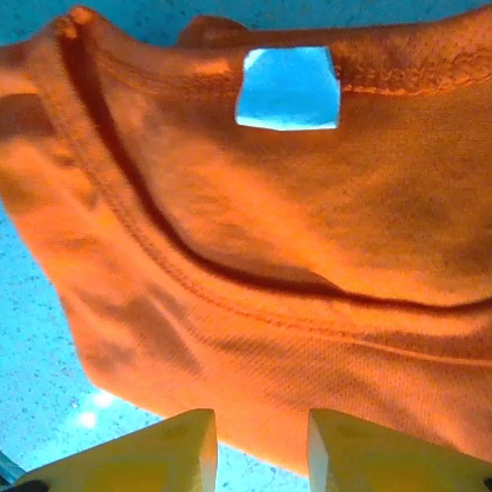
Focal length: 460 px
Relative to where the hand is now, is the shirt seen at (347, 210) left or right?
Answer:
Right.
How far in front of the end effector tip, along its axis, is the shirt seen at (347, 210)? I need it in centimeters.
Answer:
3.6 cm.
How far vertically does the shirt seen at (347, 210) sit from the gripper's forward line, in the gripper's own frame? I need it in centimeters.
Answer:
3.4 cm up.
